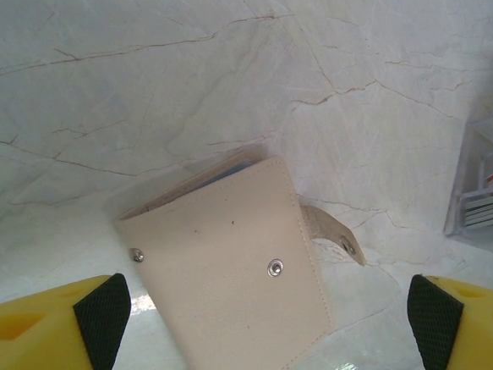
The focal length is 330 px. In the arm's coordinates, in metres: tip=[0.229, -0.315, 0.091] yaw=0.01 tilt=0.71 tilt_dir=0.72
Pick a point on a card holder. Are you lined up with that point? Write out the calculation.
Card holder: pixel (228, 268)
Where the gripper would land if it went straight down: (194, 249)
Gap right in the picture: about 0.016 m
Gap up in the picture: about -0.012 m
Picture right, in the arm's axes = (cos(yaw), sin(yaw)) = (cos(0.01), sin(0.01)) = (1.000, 0.010)
Picture up, in the arm's axes = (-sin(yaw), cos(yaw)) = (-0.010, 1.000)
Move = gap right * picture right + gap up * picture up = 0.016 * (1.000, 0.010) + (-0.012) * (-0.010, 1.000) = (0.016, -0.012) m
Goal = tip + move = (0.229, -0.315) + (0.016, -0.012) = (0.245, -0.327) m
Length of the move = sqrt(0.016^2 + (-0.012)^2) = 0.02000 m
Lined up (within 0.02 m)? 0.02000 >= 0.02, so no
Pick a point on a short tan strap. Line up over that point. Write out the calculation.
Short tan strap: pixel (324, 226)
Where the gripper would land if it went straight down: (194, 249)
Gap right in the picture: about 0.069 m
Gap up in the picture: about 0.002 m
Picture right, in the arm's axes = (cos(yaw), sin(yaw)) = (cos(0.01), sin(0.01)) = (1.000, 0.010)
Picture up, in the arm's axes = (-sin(yaw), cos(yaw)) = (-0.010, 1.000)
Move = gap right * picture right + gap up * picture up = 0.069 * (1.000, 0.010) + 0.002 * (-0.010, 1.000) = (0.069, 0.003) m
Goal = tip + move = (0.229, -0.315) + (0.069, 0.003) = (0.298, -0.312) m
Length of the move = sqrt(0.069^2 + 0.003^2) = 0.069 m
Lined up to begin with (within 0.02 m)? 0.069 >= 0.02, so no
